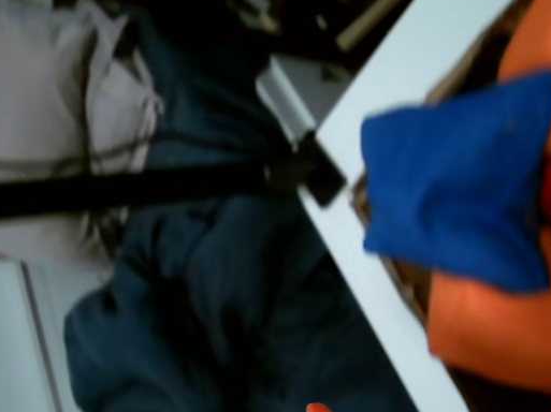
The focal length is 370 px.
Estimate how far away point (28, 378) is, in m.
0.84
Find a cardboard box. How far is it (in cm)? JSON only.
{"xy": [405, 277], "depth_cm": 18.9}
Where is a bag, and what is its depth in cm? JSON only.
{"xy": [458, 191], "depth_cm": 13.3}
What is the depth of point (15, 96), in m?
0.68
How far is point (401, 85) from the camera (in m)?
0.23
